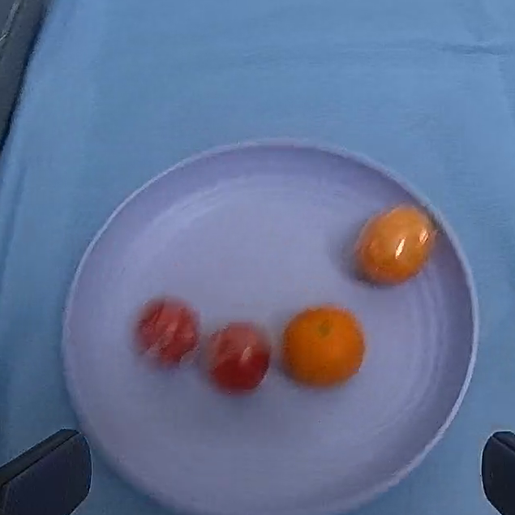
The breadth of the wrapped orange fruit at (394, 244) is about 3.5 cm.
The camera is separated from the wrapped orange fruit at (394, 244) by 28.9 cm.
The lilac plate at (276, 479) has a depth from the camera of 26.9 cm.
